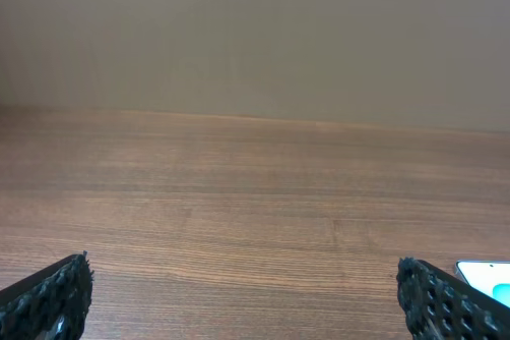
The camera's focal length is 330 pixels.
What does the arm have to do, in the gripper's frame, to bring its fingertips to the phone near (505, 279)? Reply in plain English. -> In gripper coordinates, the offset from the fingertips to the phone near (505, 279) is 238 mm right, 164 mm down and 153 mm forward.
